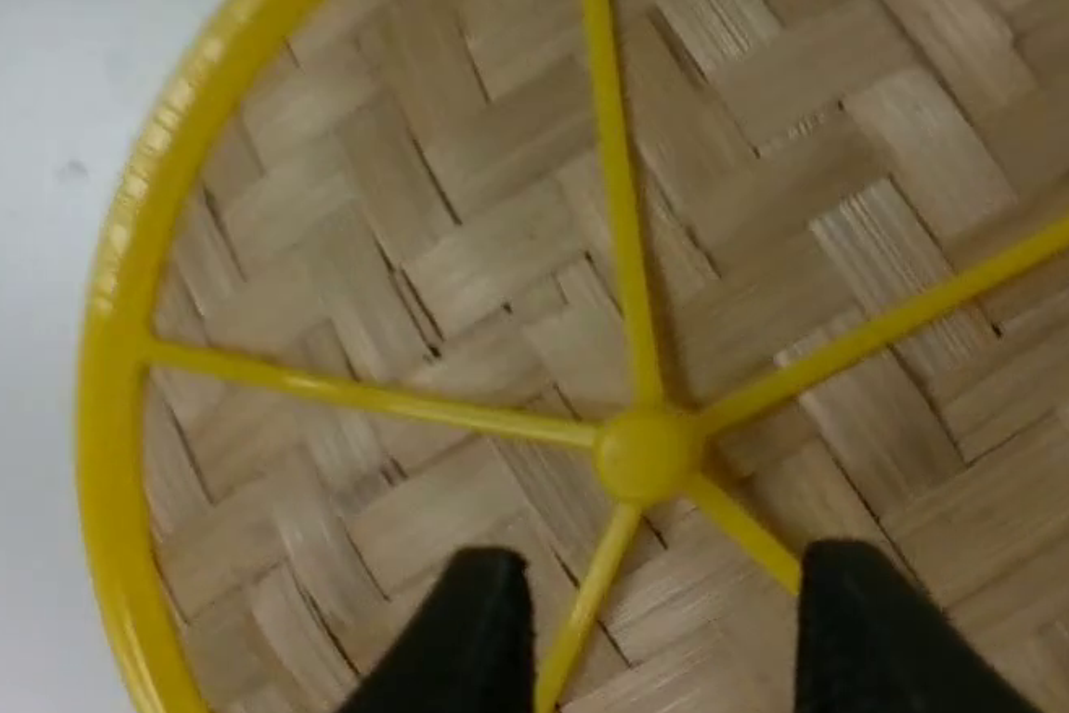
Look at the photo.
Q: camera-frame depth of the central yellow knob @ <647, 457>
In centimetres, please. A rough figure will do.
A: 21 cm
